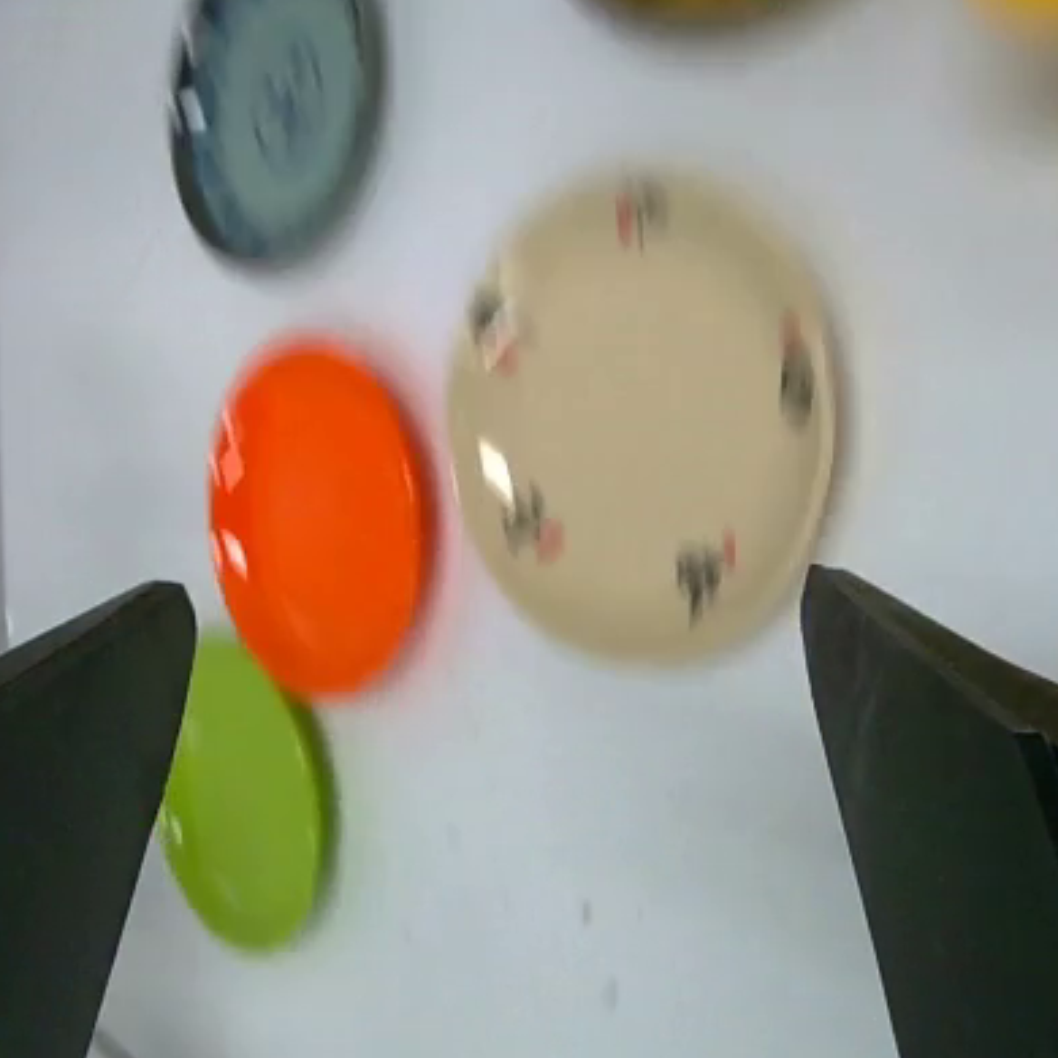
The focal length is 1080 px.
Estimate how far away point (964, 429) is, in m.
0.273
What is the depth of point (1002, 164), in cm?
26.4
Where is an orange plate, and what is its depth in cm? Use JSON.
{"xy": [321, 533], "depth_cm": 45.8}
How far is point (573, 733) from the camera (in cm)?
36.7
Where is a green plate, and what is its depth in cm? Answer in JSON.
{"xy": [248, 779], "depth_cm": 50.4}
